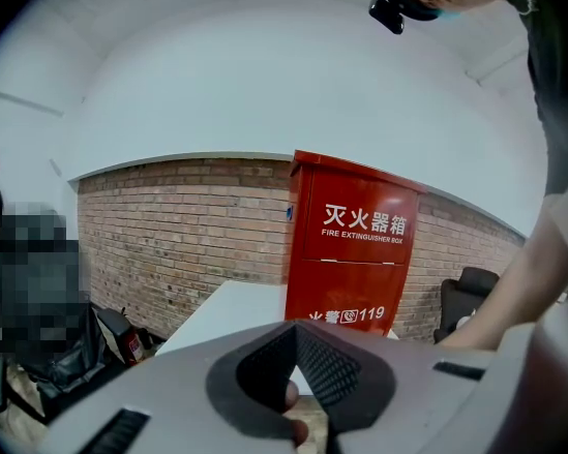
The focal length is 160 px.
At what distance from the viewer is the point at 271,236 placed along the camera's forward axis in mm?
852

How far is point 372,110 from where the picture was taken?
0.662 metres

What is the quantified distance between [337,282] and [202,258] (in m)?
0.831

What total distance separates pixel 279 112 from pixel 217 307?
94.4 centimetres

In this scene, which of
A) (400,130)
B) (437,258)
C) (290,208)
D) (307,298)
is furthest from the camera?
(437,258)

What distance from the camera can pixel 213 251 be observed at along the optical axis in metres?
0.876

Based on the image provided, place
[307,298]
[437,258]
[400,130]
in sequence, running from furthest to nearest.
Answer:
[437,258]
[400,130]
[307,298]

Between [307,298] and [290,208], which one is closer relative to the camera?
[307,298]

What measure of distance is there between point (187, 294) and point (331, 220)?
104.9cm

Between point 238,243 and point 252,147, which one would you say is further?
point 238,243

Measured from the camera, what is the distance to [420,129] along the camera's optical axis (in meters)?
0.651

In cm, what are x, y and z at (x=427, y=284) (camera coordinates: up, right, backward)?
(-40.0, 104.3, -82.7)

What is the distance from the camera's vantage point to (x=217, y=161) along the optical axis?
0.849 m

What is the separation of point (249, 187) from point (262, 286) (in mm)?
556

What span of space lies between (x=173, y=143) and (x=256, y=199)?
1.849 ft

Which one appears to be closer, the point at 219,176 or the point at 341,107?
the point at 341,107

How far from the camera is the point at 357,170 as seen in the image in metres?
0.308

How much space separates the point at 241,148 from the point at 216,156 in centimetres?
16.6

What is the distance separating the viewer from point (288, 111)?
68.6 cm

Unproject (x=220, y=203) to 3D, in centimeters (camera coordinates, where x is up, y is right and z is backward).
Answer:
(13.8, -35.6, -85.9)

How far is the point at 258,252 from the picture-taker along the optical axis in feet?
2.825

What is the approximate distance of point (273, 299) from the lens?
2.330 ft

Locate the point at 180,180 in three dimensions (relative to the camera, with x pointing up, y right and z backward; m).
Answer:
(0.296, -0.635, -0.867)
